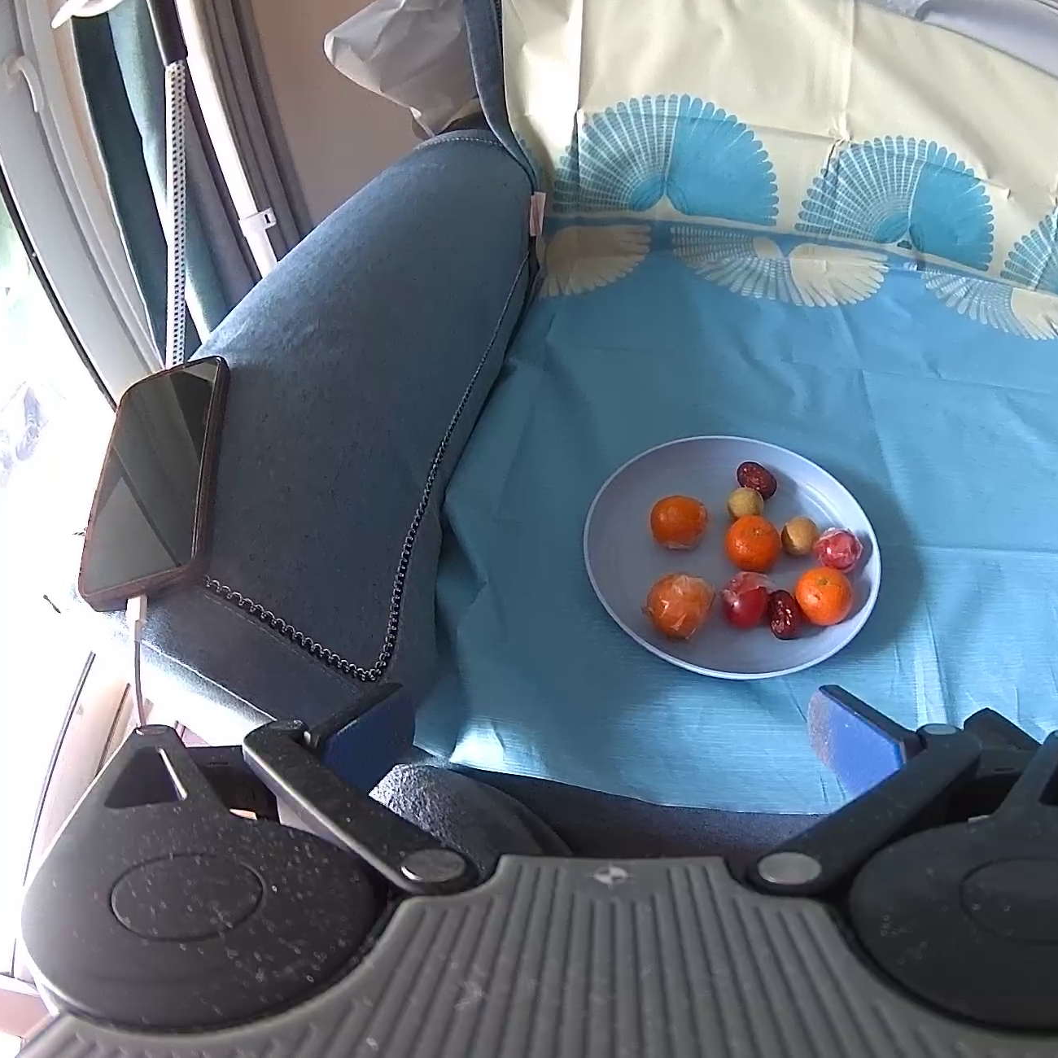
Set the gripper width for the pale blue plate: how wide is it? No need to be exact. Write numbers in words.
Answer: Twenty centimetres.
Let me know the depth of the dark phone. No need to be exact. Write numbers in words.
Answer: Twenty-four centimetres.
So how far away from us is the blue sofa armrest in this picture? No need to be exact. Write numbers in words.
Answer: Thirty-three centimetres.
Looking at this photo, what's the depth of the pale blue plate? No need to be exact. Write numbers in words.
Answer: Thirty-seven centimetres.
